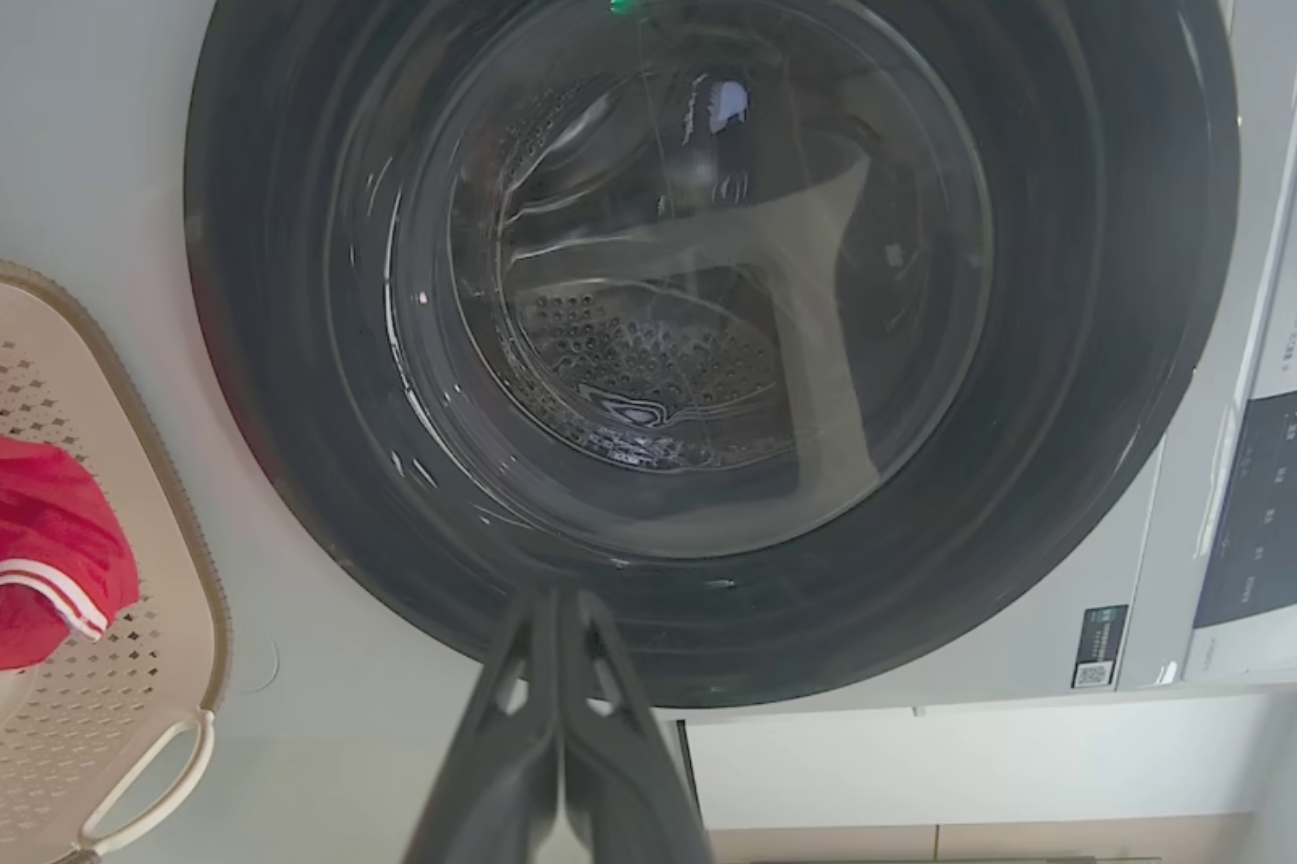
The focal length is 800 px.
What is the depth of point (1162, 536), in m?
0.34
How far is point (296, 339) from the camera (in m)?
0.33
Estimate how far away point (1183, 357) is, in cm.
27.7
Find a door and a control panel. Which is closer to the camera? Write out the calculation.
Door: pixel (1107, 390), depth ≈ 29.0 cm
Control panel: pixel (1286, 498), depth ≈ 33.4 cm
Depths: 29.0 < 33.4
Closer: door
